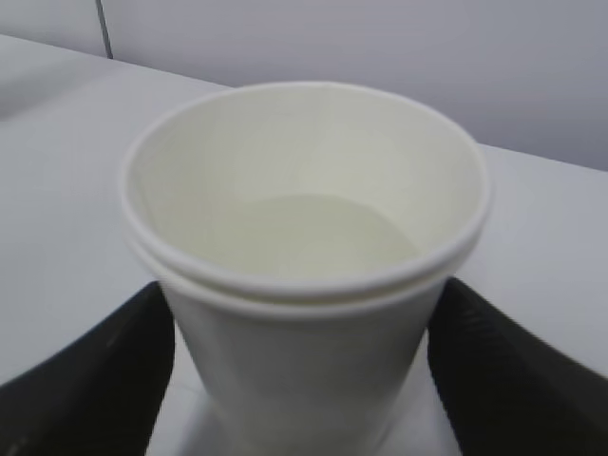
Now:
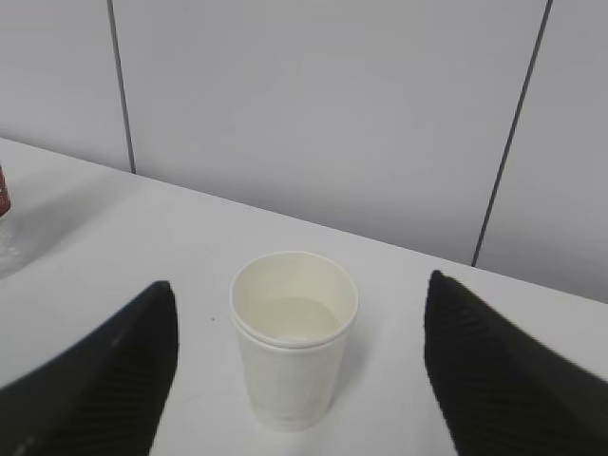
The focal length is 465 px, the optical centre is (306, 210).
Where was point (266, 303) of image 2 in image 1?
[245, 208]
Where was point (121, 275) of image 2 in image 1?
[46, 180]
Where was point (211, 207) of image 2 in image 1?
[205, 95]
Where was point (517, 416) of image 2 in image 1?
on the gripper
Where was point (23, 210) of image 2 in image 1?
out of view
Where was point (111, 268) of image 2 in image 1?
[35, 171]
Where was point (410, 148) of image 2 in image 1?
out of view
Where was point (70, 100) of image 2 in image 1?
out of view
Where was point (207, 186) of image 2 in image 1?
[205, 73]
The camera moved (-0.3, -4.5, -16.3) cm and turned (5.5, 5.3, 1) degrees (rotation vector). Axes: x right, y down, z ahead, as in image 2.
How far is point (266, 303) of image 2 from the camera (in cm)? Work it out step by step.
In image 1: (245, 208)
Lens distortion: small
Without the rotation = (245, 208) rotated by (-5.5, -5.3, -1) degrees = (201, 255)
Parallax in x = 201 − 266 = -65 px
Pixels from centre = 201 − 306 = -105 px
Depth = (focal length × move right − pixels from centre × move ahead) ÷ parallax = (465 × (-0.3) − (-105) × (-16.3)) ÷ (-65) = (-139.5 − 1711.5) ÷ (-65) = -1851 ÷ (-65) = 28.5 cm
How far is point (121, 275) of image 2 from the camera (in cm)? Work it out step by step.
In image 1: (46, 180)
Lens distortion: small
Without the rotation = (46, 180) rotated by (-5.5, -5.3, -1) degrees = (-14, 229)
Parallax in x = -14 − 121 = -135 px
Pixels from centre = -14 − 306 = -320 px
Depth = (focal length × move right − pixels from centre × move ahead) ÷ parallax = (465 × (-0.3) − (-320) × (-16.3)) ÷ (-135) = (-139.5 − 5216) ÷ (-135) = -5355.5 ÷ (-135) = 39.7 cm
